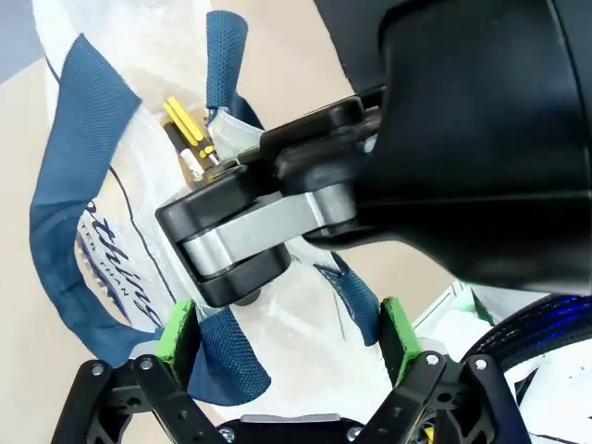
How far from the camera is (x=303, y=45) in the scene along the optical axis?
42.0cm

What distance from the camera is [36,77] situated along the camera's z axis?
0.283 meters

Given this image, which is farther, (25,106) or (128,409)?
(25,106)

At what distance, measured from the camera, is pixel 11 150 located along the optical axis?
10.98 inches

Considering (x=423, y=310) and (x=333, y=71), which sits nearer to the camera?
(x=333, y=71)

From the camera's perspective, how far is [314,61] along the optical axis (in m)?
0.427

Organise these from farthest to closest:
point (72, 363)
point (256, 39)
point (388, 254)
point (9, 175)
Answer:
point (388, 254) → point (256, 39) → point (72, 363) → point (9, 175)

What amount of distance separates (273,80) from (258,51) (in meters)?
0.045

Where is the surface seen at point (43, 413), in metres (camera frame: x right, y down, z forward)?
(-0.331, 0.245, 0.297)

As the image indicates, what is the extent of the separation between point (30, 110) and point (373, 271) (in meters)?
0.507

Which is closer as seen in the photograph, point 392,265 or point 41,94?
point 41,94

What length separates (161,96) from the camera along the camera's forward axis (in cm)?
34.9

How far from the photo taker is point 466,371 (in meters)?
0.089

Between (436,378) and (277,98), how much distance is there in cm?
39.0

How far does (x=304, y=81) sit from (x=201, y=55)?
0.142 m

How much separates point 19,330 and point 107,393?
35.3 cm

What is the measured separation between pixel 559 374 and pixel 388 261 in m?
0.430

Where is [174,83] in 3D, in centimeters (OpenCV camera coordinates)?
(-14.4, -16.9, 35.4)

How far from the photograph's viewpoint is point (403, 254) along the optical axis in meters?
0.502

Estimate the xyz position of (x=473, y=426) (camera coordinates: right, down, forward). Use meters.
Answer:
(0.053, 0.059, 0.077)

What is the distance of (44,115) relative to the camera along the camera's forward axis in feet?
0.964

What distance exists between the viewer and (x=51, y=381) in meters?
0.305

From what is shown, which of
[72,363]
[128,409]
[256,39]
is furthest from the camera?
[256,39]
